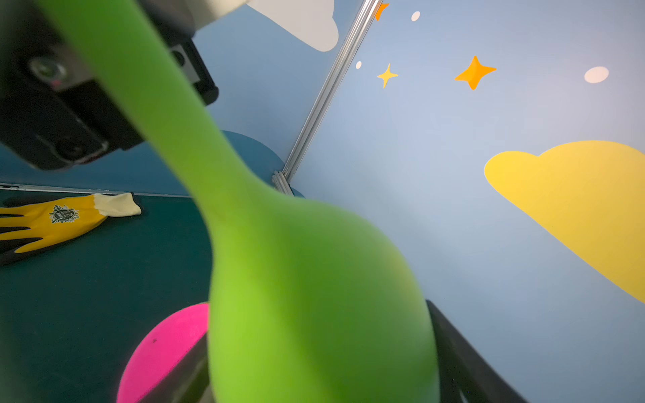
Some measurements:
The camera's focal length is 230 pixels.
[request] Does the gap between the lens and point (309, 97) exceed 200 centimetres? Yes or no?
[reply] no
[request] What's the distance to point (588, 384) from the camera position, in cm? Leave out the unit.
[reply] 29.3
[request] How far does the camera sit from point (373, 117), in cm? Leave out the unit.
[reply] 61.3
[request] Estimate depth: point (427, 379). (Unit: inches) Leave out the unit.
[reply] 2.6
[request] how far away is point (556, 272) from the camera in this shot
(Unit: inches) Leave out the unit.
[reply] 12.7
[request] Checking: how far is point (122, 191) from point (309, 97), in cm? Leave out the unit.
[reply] 60.9
